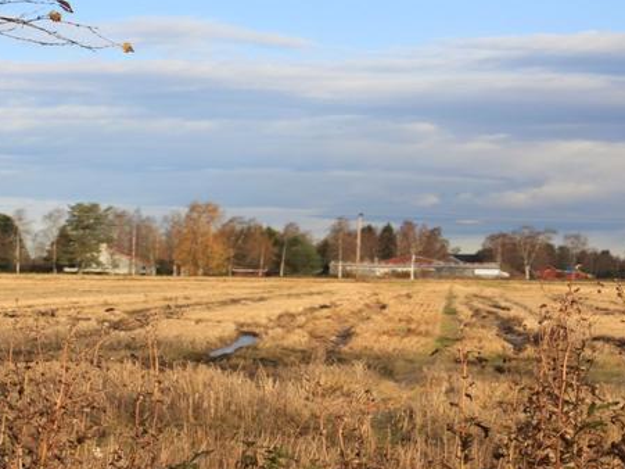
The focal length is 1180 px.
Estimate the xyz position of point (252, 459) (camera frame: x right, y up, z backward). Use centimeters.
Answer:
(-33, -124, -652)

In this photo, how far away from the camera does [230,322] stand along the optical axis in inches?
1429

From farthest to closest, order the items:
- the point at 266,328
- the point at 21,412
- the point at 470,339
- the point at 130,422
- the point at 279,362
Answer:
1. the point at 266,328
2. the point at 470,339
3. the point at 279,362
4. the point at 130,422
5. the point at 21,412

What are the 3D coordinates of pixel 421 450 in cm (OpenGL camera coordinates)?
(86, -170, -945)

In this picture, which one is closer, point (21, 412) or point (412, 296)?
point (21, 412)

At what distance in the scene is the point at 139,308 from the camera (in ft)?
148

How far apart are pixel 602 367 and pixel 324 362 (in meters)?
5.22

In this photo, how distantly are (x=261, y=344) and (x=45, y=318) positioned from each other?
20.6m

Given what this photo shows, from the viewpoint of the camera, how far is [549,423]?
5417mm

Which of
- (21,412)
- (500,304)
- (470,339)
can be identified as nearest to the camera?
(21,412)

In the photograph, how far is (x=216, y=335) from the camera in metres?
30.0

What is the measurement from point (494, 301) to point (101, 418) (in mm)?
55903

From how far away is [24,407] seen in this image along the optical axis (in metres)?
5.09

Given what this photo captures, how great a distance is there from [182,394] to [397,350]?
13.9 m

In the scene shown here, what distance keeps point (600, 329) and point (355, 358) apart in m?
12.6

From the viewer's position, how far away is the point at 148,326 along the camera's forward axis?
7.53 m

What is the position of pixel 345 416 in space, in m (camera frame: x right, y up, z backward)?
(0.19, -1.03, -6.73)

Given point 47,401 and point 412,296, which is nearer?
point 47,401

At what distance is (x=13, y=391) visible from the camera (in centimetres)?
677

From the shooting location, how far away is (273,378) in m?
16.4

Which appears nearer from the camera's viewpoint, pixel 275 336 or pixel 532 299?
pixel 275 336

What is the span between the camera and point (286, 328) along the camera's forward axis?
35973 millimetres

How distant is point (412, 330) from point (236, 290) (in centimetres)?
4227
